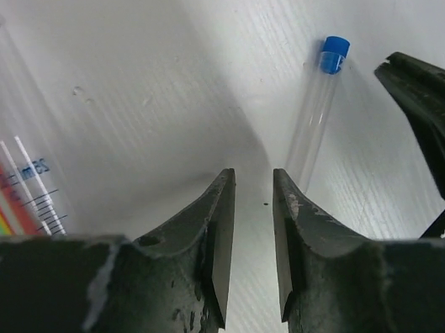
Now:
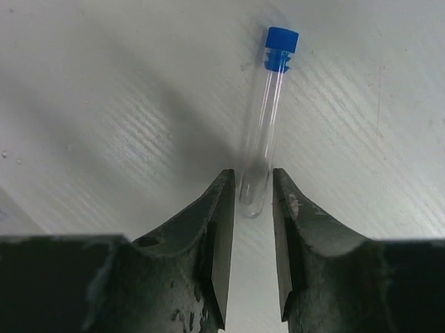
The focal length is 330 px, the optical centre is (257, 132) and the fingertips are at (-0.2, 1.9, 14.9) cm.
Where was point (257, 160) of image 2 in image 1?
[302, 160]
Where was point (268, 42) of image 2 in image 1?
[325, 48]
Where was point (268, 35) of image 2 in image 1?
[326, 43]
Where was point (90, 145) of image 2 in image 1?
[166, 103]
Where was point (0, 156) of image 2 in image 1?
[70, 93]
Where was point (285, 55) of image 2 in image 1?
[338, 58]
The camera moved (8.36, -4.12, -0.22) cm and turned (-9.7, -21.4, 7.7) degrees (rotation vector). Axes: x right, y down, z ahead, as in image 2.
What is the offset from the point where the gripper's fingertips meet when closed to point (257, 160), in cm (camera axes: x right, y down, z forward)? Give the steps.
Match in image 1: (302, 160)
Lens distortion: small
With the camera's turn undone = (302, 160) rotated by (9.7, 21.4, -7.7) degrees = (441, 87)
Parallax in x = 441 - 257 = 184 px
Pixels from centre = 441 - 257 = 184 px
Depth = (focal length × move right - pixels from centre × move ahead) / parallax = (330 × 8.36 - 184 × (-0.22)) / 184 = (2758.8 - (-40.48)) / 184 = 2799.28 / 184 = 15.2 cm
Right of the camera = (x - centre x) × depth / focal length = (257 - 257) × 15.2 / 330 = 0.0 cm
Down from the camera = (y - centre y) × depth / focal length = (160 - 132) × 15.2 / 330 = 1.3 cm
From the fingertips = (right, down, depth) - fingertips = (0.0, 1.3, 15.2) - (-0.2, 1.9, 14.9) = (0.2, -0.6, 0.3) cm
If I closed now, would that point be between the fingertips? maybe
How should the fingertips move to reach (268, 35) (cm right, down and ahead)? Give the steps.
Match in image 1: (326, 43)
Lens distortion: small
With the camera's turn undone = (326, 43) rotated by (9.7, 21.4, -7.7) degrees = (463, -63)
Parallax in x = 463 - 268 = 195 px
Pixels from centre = 463 - 257 = 206 px
Depth = (focal length × move right - pixels from centre × move ahead) / parallax = (330 × 8.36 - 206 × (-0.22)) / 195 = (2758.8 - (-45.32)) / 195 = 2804.12 / 195 = 14.4 cm
Right of the camera = (x - centre x) × depth / focal length = (268 - 257) × 14.4 / 330 = 0.5 cm
Down from the camera = (y - centre y) × depth / focal length = (35 - 132) × 14.4 / 330 = -4.2 cm
From the fingertips = (right, down, depth) - fingertips = (0.5, -4.2, 14.4) - (-0.2, 1.9, 14.9) = (0.7, -6.1, -0.5) cm
If I closed now, would that point be between the fingertips? no
